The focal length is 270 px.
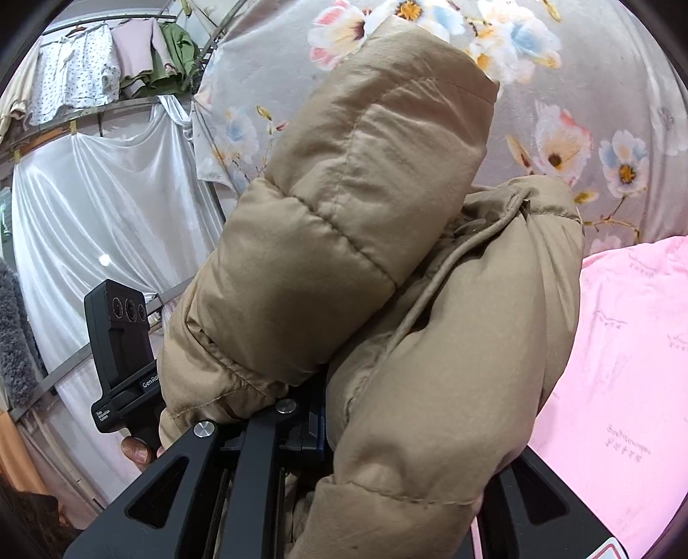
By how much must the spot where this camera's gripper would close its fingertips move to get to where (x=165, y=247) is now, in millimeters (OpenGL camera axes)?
(-562, 164, -555)

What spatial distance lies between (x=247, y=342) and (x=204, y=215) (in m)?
0.895

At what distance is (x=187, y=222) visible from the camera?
74.7 cm

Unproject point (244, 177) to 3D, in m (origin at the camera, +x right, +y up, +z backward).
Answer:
(-0.331, 0.365, -0.773)

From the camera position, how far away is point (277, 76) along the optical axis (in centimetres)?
52.1

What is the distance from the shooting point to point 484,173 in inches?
19.14

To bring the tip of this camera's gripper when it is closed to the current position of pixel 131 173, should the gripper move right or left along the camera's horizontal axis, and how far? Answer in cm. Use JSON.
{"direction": "left", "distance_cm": 69.5}

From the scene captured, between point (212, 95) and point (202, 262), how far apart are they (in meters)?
0.566

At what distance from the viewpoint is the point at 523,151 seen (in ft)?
1.353

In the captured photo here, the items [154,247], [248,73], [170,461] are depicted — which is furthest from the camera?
[154,247]

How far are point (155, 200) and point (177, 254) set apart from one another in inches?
7.96

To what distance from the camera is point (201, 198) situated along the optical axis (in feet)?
2.570

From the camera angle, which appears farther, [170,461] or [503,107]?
[503,107]

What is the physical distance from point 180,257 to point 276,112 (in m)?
0.521

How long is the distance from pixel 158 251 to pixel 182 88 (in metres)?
0.638

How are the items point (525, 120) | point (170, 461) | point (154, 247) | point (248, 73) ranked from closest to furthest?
point (170, 461), point (525, 120), point (248, 73), point (154, 247)

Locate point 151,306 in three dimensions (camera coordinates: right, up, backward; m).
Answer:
(-0.547, -0.049, -0.599)

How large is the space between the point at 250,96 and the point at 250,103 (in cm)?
2.4

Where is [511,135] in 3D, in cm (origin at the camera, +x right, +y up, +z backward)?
(34.5, 32.0, -40.5)

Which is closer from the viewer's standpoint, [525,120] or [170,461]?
[170,461]

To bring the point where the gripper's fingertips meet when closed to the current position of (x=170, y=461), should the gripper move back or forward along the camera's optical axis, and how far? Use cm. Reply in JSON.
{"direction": "back", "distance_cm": 7.9}

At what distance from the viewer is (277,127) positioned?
2.041 feet

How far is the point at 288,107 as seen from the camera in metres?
0.571

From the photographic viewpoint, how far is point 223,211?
31.41 inches

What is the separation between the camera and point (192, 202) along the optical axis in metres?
0.761

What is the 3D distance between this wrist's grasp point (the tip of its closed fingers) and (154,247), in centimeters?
80.7

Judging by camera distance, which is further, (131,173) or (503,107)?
(131,173)
